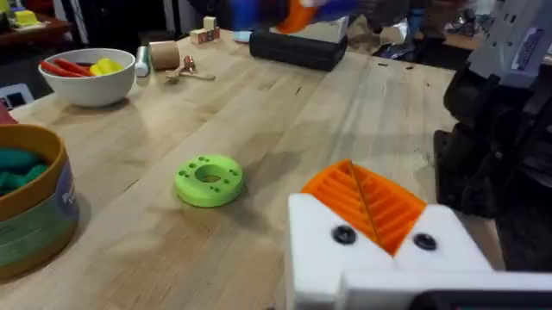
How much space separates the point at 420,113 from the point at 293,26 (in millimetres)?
416

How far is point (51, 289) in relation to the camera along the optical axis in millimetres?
292

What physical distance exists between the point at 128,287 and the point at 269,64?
2.096 feet

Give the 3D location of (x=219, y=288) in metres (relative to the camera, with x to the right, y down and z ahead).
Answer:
(-0.052, 0.126, 0.303)

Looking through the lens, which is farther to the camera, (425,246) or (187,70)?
(187,70)

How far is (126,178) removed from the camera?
421 mm

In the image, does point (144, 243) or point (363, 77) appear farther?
point (363, 77)

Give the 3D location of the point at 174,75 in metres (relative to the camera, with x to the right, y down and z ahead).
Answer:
(-0.215, -0.180, 0.682)

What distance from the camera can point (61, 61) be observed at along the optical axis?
564 millimetres

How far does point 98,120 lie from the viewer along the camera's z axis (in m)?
0.537

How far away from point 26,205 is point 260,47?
0.668 metres

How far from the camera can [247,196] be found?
1.340ft

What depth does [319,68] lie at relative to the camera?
78.5 cm

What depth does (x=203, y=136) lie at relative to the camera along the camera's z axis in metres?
0.515

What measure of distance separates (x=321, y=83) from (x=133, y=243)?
539 mm

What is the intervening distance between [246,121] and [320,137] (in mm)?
135

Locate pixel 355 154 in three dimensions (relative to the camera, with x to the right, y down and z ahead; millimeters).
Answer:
(131, -6, 501)

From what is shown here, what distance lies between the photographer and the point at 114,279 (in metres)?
0.303

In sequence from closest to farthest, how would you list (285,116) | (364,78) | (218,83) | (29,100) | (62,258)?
(62,258) < (285,116) < (218,83) < (364,78) < (29,100)

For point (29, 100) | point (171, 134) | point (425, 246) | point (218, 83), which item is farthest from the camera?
point (29, 100)

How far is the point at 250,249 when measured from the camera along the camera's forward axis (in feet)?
1.123

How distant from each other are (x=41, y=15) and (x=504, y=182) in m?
1.783

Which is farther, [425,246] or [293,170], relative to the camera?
[293,170]
